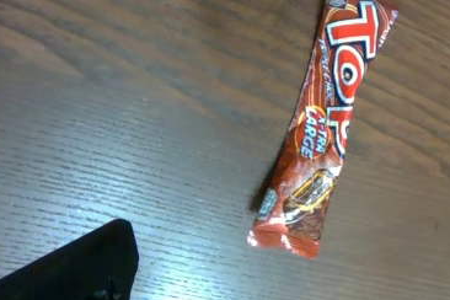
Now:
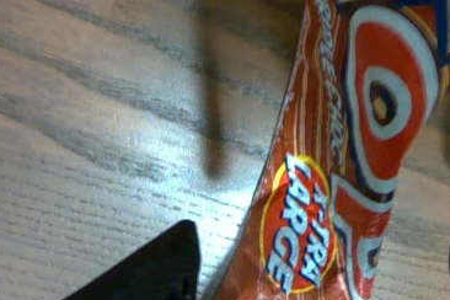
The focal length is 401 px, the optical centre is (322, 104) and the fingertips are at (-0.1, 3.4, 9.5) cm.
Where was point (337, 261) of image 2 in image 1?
[331, 141]
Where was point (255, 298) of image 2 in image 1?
[296, 165]
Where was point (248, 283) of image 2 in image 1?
[291, 161]
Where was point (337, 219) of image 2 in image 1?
[330, 122]
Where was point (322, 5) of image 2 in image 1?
[323, 47]
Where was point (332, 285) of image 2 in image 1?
[329, 150]
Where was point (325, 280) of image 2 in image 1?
[326, 150]
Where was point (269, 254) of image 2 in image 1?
[301, 147]
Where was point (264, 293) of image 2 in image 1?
[300, 162]
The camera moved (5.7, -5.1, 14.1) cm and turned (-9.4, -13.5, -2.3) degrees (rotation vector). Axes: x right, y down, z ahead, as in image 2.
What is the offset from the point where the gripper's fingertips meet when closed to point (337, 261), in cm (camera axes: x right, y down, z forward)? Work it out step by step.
Same point in image 1: (331, 141)
Lens distortion: small
Without the rotation = (331, 141) rotated by (9.4, 13.5, 2.3) degrees = (428, 77)
Parallax in y = 77 - 261 = -184 px
Pixels from centre = 77 - 104 = -27 px
Depth = (focal length · move down - pixels from centre · move ahead) / parallax = (401 · (-5.1) - (-27) · 14.1) / (-184) = (-2045.1 - (-380.7)) / (-184) = -1664.4 / (-184) = 9.0 cm
Right of the camera = (x - centre x) · depth / focal length = (337 - 322) · 9.0 / 401 = 0.3 cm
Down from the camera = (y - centre y) · depth / focal length = (261 - 104) · 9.0 / 401 = 3.5 cm
From the fingertips = (right, down, depth) - fingertips = (0.3, 3.5, 9.0) - (-0.1, 3.4, 9.5) = (0.4, 0.1, -0.5) cm
Between the fingers? yes
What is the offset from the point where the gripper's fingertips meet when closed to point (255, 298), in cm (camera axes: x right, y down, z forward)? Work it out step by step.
Same point in image 1: (296, 165)
Lens distortion: small
Without the rotation = (296, 165) rotated by (9.4, 13.5, 2.3) degrees = (390, 100)
Parallax in y = 100 - 298 = -198 px
Pixels from centre = 100 - 104 = -4 px
Depth = (focal length · move down - pixels from centre · move ahead) / parallax = (401 · (-5.1) - (-4) · 14.1) / (-198) = (-2045.1 - (-56.4)) / (-198) = -1988.7 / (-198) = 10.0 cm
Right of the camera = (x - centre x) · depth / focal length = (255 - 322) · 10.0 / 401 = -1.7 cm
Down from the camera = (y - centre y) · depth / focal length = (298 - 104) · 10.0 / 401 = 4.8 cm
From the fingertips = (right, down, depth) - fingertips = (-1.7, 4.8, 10.0) - (-0.1, 3.4, 9.5) = (-1.6, 1.4, 0.5) cm
Between the fingers? maybe
